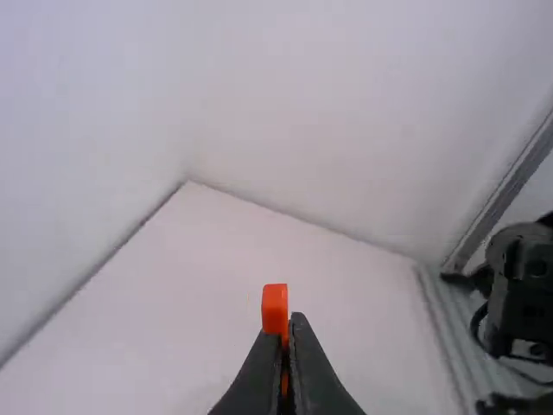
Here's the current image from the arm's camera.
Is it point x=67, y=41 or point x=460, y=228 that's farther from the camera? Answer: point x=460, y=228
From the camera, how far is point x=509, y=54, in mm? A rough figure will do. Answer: approx. 726 mm
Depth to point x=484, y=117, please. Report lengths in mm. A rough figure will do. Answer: approx. 791 mm
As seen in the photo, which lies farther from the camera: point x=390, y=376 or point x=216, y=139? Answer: point x=216, y=139
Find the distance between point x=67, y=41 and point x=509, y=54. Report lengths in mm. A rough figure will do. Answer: approx. 827 mm
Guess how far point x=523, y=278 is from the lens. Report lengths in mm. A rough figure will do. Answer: approx. 164 mm
